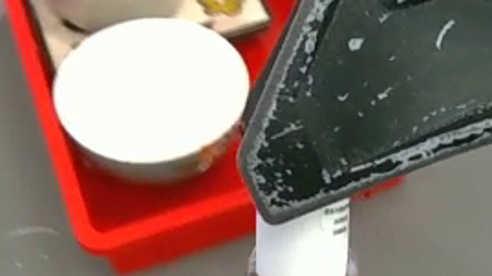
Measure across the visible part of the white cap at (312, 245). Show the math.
Real size ≈ 1.5 cm
Edges: (256, 245), (348, 245)
Apparent size = 348 - 256 = 92 px
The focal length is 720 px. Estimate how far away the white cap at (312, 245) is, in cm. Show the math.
Depth = focal length * real size / apparent size = 720 * 1.5 / 92 = 11.7 cm
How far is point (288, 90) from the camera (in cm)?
10.2
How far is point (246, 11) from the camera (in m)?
0.691
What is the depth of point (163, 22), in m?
0.619
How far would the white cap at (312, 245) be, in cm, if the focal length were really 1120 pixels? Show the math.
Depth = focal length * real size / apparent size = 1120 * 1.5 / 92 = 18.3 cm
